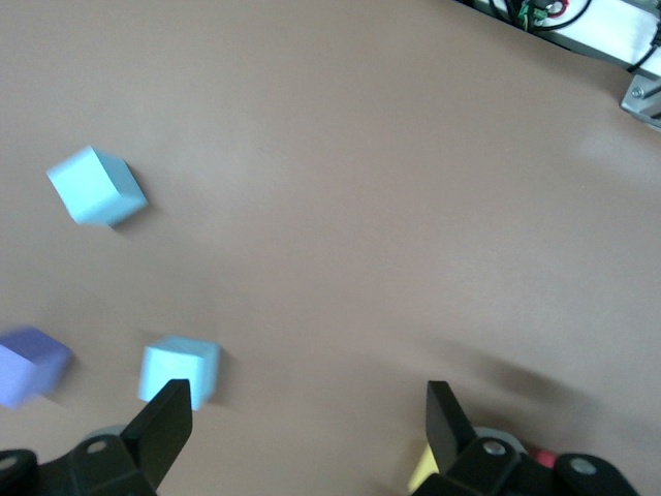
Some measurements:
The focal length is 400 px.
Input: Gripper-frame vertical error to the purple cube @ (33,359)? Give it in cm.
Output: 8.4 down
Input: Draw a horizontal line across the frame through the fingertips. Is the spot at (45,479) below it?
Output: yes
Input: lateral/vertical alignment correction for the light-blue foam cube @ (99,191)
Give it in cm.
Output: 24.7 to the left, 10.4 up
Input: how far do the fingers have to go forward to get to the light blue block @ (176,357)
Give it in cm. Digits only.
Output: 26.5
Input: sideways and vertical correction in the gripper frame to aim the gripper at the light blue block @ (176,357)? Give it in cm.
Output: 16.2 to the left, 7.5 down
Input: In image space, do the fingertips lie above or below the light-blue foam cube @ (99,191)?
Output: below
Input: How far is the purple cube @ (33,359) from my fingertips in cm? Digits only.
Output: 44.2
